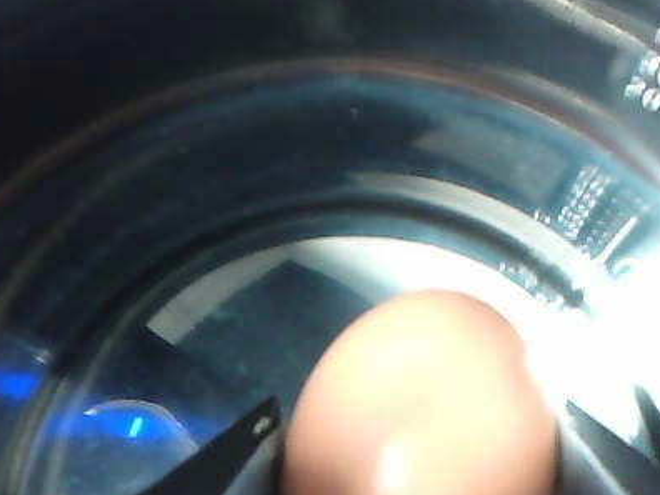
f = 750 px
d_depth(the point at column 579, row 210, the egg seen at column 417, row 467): 0.071 m
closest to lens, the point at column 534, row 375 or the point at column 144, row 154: The point at column 534, row 375
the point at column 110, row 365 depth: 0.188 m
